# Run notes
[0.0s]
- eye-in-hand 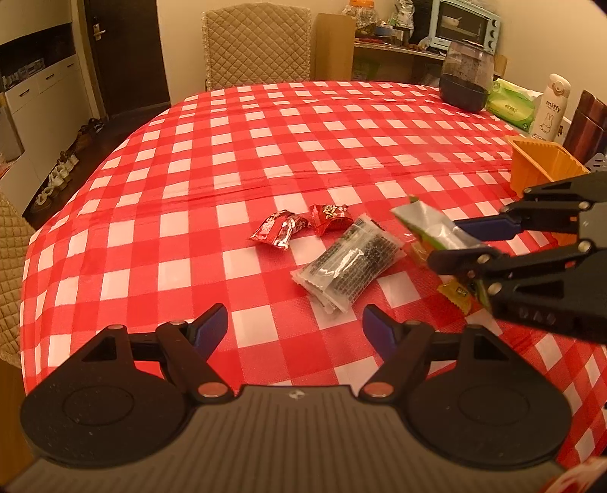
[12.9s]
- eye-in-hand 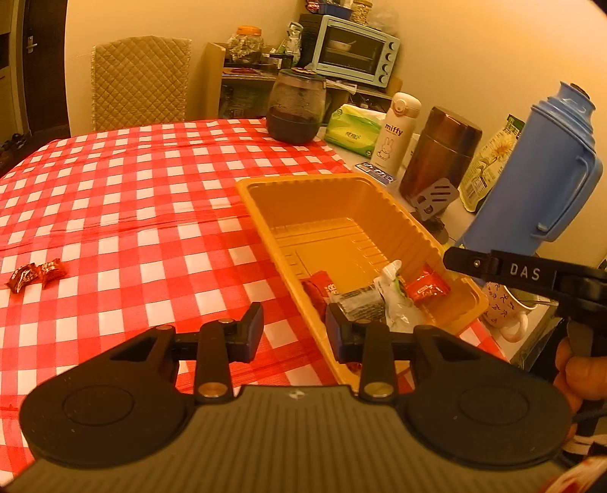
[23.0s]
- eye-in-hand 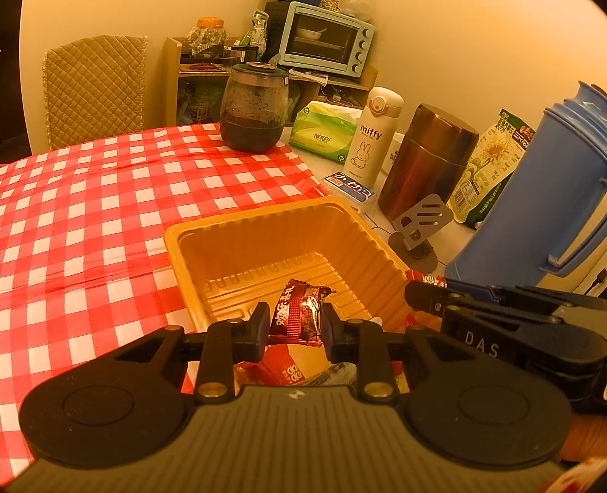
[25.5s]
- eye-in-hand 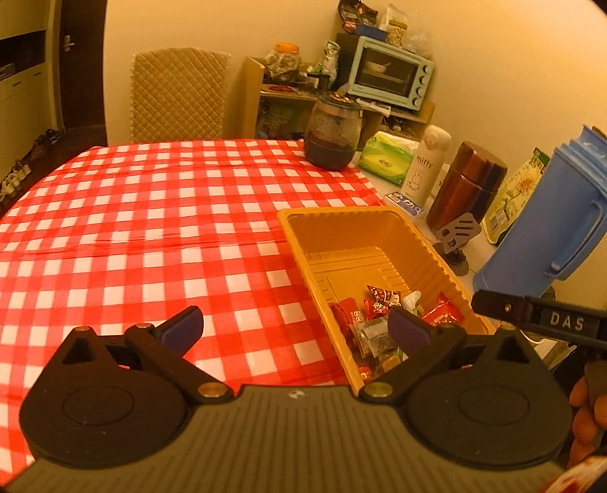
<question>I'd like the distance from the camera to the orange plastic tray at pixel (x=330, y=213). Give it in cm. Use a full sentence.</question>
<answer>The z-distance from the camera to the orange plastic tray at pixel (x=330, y=213) is 40.3cm.</answer>
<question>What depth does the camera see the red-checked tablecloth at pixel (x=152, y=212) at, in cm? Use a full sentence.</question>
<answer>The range from the camera to the red-checked tablecloth at pixel (x=152, y=212) is 42.7cm.</answer>
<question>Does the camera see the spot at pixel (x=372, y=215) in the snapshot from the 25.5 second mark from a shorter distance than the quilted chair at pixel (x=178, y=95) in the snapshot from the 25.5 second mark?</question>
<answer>yes</answer>
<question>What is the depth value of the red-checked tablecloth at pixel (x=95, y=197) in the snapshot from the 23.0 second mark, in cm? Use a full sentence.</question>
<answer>The camera's distance to the red-checked tablecloth at pixel (x=95, y=197) in the snapshot from the 23.0 second mark comes out to 34.2cm.</answer>
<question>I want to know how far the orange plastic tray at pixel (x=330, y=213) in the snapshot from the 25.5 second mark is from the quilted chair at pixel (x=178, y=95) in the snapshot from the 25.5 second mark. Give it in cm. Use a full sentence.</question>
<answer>Taking depth into account, the orange plastic tray at pixel (x=330, y=213) in the snapshot from the 25.5 second mark and the quilted chair at pixel (x=178, y=95) in the snapshot from the 25.5 second mark are 100.7cm apart.</answer>
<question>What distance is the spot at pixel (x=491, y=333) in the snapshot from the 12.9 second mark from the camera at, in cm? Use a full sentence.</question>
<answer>The camera's distance to the spot at pixel (x=491, y=333) in the snapshot from the 12.9 second mark comes out to 31.7cm.</answer>
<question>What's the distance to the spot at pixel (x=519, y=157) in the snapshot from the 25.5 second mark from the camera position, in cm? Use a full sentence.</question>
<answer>Measured from the camera, the spot at pixel (x=519, y=157) in the snapshot from the 25.5 second mark is 80.5cm away.</answer>
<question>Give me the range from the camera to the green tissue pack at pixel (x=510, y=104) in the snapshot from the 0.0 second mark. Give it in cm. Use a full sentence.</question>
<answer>Along the camera's viewing axis, the green tissue pack at pixel (x=510, y=104) in the snapshot from the 0.0 second mark is 50.4cm out.</answer>
